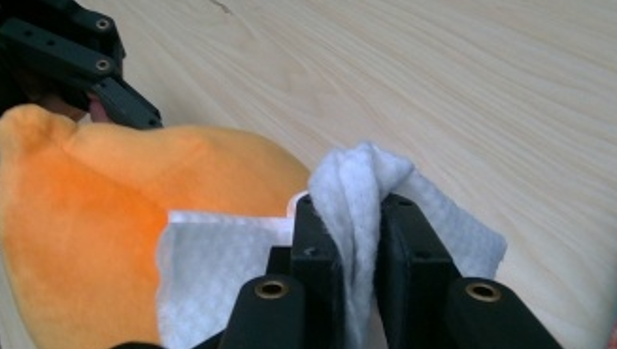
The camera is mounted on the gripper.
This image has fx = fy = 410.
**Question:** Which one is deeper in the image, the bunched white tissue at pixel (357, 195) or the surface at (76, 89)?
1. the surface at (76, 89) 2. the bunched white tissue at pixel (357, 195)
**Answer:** 1.

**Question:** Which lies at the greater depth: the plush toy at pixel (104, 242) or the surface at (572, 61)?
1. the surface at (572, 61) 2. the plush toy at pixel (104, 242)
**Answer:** 1.

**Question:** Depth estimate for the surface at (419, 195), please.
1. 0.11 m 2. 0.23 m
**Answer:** 1.

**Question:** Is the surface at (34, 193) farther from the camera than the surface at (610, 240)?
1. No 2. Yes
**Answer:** 1.

